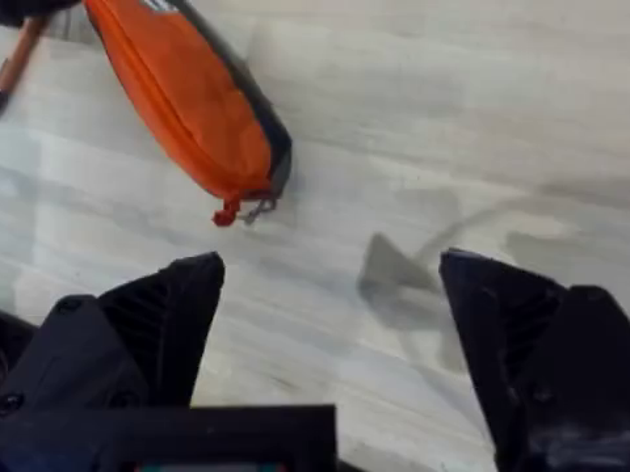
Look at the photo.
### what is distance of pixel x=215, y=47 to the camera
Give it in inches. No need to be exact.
16 in

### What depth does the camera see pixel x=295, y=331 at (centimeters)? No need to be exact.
40 cm

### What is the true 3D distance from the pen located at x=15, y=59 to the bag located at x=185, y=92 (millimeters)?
269 mm

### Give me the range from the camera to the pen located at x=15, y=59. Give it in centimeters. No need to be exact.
48 cm

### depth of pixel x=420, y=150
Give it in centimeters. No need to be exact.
35 cm

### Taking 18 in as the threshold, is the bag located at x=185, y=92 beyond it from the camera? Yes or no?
No

